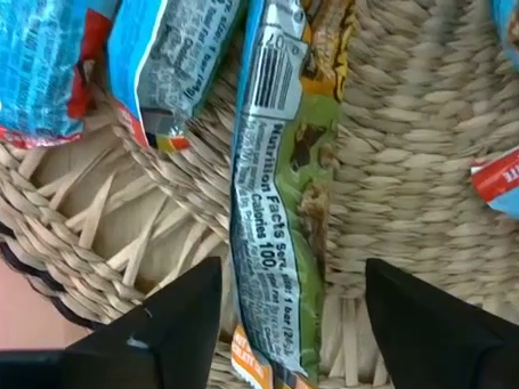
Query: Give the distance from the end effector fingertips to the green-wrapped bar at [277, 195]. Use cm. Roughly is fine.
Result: 3 cm.
